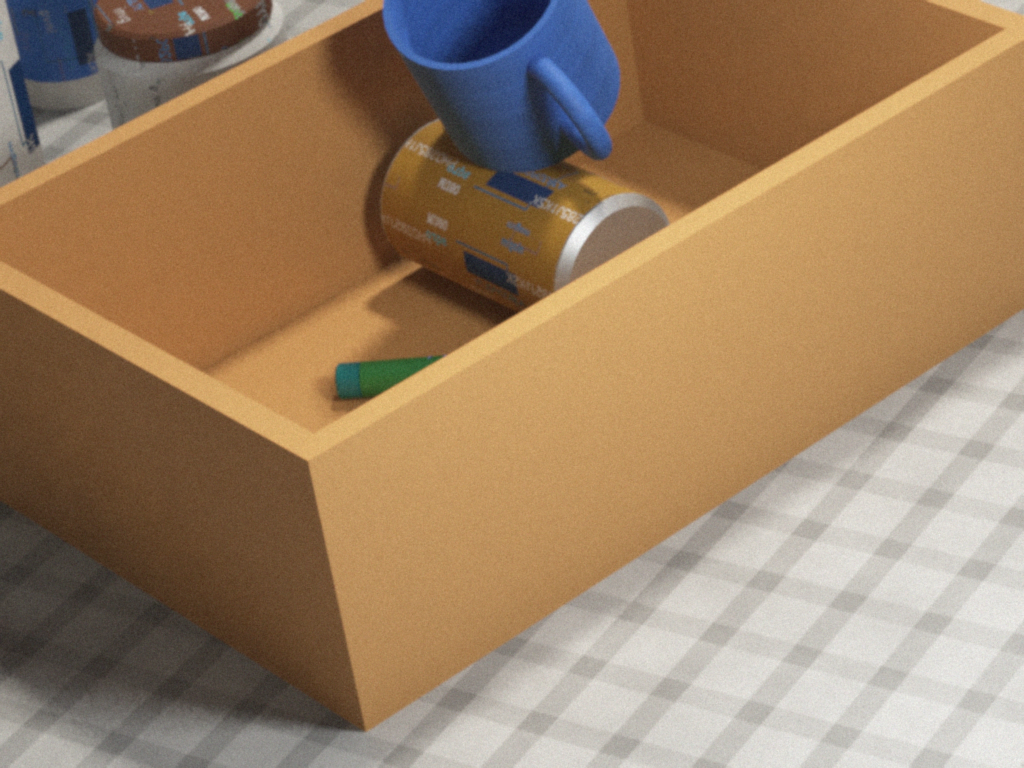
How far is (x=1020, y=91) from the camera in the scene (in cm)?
143.1

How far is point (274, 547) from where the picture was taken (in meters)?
1.29

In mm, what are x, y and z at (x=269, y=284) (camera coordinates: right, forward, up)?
(-104, 1538, 43)

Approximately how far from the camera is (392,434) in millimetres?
1264

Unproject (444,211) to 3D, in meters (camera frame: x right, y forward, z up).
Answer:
(-0.028, 1.510, 0.072)

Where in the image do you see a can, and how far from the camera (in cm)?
[507,220], 148.4 cm

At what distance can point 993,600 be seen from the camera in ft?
4.32

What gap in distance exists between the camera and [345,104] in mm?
1533

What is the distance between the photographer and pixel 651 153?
1629mm

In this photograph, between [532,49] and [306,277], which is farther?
[306,277]

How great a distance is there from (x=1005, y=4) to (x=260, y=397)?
17.20 inches

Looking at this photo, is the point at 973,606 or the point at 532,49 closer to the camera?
the point at 973,606

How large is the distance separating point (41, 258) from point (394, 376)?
0.15 m

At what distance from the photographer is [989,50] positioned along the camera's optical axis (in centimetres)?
141.8

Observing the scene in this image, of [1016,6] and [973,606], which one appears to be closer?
[973,606]

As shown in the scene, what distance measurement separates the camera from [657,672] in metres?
1.31

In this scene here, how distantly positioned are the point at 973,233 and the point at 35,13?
519 millimetres

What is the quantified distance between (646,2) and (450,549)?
15.52 inches
